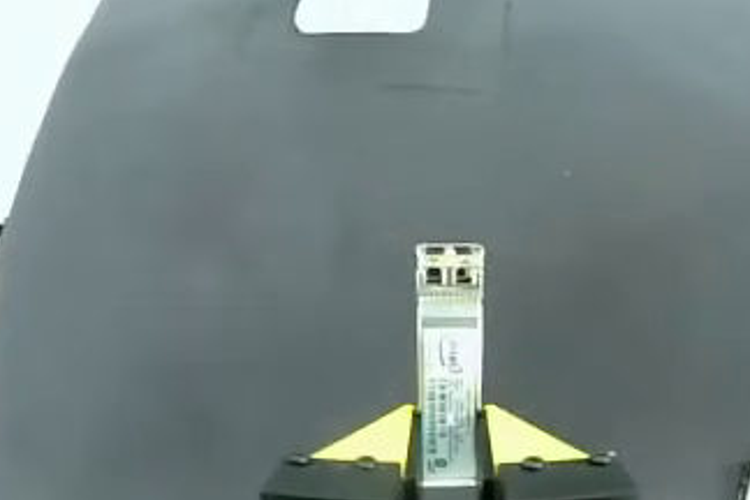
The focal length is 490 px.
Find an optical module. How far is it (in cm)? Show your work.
Location: (450, 346)
Edges: (417, 365), (482, 365)
Size in pixels = 482 - 417 = 65 px
True size ~ 1.4 cm
Distance = focal length * true size / size in pixels = 490 * 1.4 / 65 = 10.6 cm
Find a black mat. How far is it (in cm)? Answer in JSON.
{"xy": [658, 126], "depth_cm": 23.6}
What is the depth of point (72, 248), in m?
0.242
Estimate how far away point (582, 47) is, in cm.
25.3
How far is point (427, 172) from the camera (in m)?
0.238
